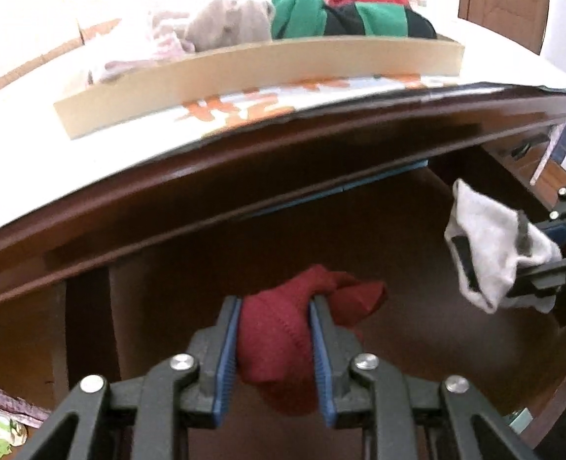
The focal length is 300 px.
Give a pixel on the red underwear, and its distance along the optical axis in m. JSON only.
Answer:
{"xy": [284, 336], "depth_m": 0.100}

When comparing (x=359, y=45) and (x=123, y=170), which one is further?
(x=359, y=45)

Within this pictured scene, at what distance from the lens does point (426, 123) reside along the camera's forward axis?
0.17 meters

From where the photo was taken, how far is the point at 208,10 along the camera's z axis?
13.9 cm

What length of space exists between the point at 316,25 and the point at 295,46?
37 mm

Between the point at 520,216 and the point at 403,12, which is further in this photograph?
the point at 403,12

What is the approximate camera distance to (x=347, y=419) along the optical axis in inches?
2.63

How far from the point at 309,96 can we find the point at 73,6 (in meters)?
0.59

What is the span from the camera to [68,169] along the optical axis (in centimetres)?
11.9

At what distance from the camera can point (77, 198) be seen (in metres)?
0.11

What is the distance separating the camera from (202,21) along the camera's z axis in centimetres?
14.0

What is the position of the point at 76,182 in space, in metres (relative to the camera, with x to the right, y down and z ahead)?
(-0.094, -0.022, 0.112)

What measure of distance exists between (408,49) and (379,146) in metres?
0.09

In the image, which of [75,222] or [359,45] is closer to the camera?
[75,222]

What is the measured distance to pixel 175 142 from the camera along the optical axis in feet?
0.41

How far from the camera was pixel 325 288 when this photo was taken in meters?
0.12

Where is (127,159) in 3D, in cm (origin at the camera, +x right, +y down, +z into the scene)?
(-6.9, -3.2, 11.9)

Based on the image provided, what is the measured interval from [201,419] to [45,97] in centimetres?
32.3
